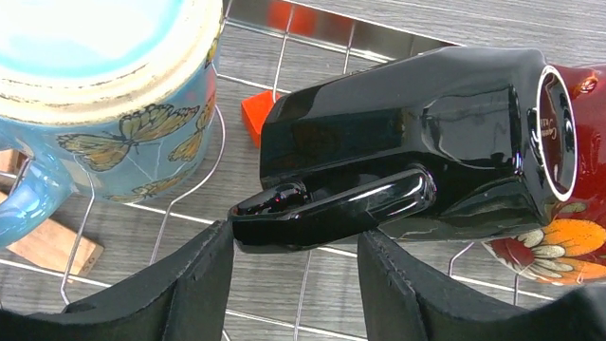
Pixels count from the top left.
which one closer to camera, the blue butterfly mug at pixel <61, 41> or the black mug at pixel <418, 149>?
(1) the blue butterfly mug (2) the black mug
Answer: 1
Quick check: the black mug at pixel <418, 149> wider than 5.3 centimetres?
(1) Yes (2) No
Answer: 1
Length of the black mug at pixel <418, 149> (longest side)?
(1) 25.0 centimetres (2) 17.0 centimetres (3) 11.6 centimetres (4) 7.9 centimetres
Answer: 3
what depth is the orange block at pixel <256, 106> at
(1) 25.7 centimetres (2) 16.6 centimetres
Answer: 1
